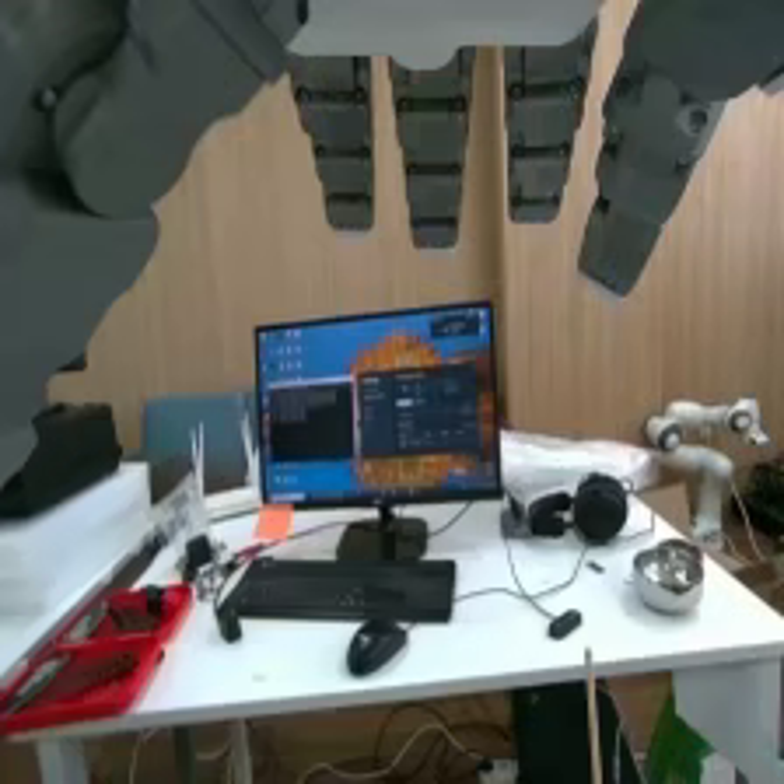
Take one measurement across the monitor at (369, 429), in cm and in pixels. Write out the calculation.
True span ≈ 53.4 cm
Opposite edges: (259, 435), (496, 423)
Apparent span = √((496 − 259)² + (435 − 423)²) = 237 px
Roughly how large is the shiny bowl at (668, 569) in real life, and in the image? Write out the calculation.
True span ≈ 11.0 cm
Opposite edges: (668, 544), (668, 610)
Apparent span = 610 − 544 = 66 px
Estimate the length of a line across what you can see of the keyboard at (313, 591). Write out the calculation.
True span ≈ 42.6 cm
Opposite edges: (236, 591), (453, 591)
Apparent span = 453 − 236 = 217 px
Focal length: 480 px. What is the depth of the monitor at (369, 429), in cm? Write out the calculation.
Distance from the camera = focal length × true span / apparent span = 480 × 53.4 / 237 = 108.2 cm
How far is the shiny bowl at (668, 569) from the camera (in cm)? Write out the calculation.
Distance from the camera = focal length × true span / apparent span = 480 × 11.0 / 66 = 80.0 cm
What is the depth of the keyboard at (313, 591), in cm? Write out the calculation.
Distance from the camera = focal length × true span / apparent span = 480 × 42.6 / 217 = 94.2 cm
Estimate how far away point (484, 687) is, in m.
0.709
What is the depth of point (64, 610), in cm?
98.6
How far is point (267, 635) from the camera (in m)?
0.839
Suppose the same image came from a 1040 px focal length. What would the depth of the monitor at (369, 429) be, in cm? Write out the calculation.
Distance from the camera = focal length × true span / apparent span = 1040 × 53.4 / 237 = 234.3 cm
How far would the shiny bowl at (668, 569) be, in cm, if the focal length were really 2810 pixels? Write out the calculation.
Distance from the camera = focal length × true span / apparent span = 2810 × 11.0 / 66 = 468.3 cm
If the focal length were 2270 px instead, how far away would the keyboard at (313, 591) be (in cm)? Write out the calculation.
Distance from the camera = focal length × true span / apparent span = 2270 × 42.6 / 217 = 445.6 cm
